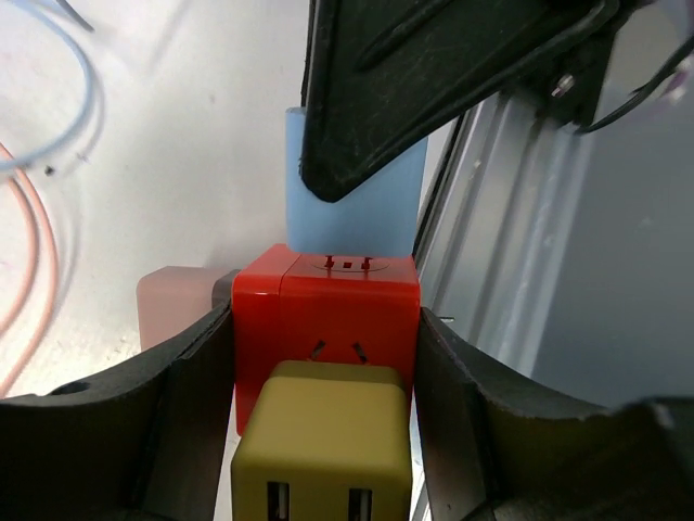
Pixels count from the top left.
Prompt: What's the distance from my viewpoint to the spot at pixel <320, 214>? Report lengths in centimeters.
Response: Roughly 12.5 centimeters from the viewpoint.

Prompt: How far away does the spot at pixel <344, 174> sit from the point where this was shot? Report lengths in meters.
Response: Somewhere near 0.115 meters.

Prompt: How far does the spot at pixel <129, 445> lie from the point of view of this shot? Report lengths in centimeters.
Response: Maybe 6.9 centimeters.

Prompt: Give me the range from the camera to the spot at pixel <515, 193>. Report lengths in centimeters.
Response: 27.7 centimeters from the camera.

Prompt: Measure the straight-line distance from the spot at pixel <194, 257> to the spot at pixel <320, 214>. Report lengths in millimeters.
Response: ~123 millimeters

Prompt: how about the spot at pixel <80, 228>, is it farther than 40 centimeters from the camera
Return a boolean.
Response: false

